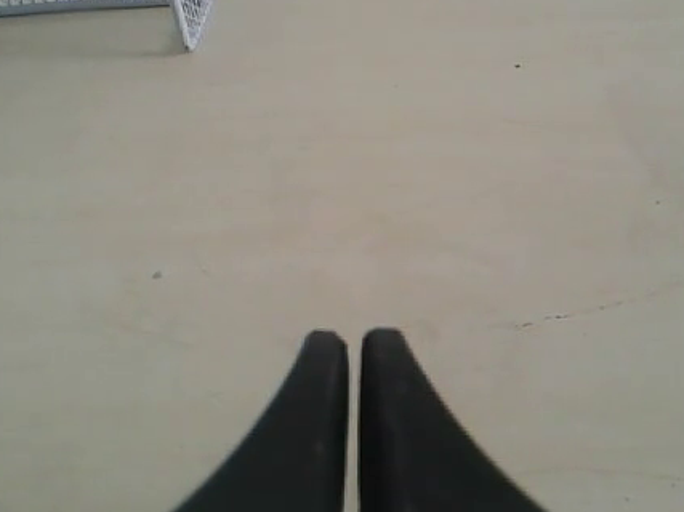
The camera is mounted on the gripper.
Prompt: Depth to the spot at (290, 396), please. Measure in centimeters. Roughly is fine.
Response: 10

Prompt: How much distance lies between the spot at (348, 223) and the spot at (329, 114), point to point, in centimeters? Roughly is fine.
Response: 11

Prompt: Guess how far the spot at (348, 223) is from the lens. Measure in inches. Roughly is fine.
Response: 16

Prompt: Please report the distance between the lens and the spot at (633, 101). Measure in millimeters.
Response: 468

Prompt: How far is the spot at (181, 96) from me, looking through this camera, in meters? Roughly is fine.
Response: 0.53

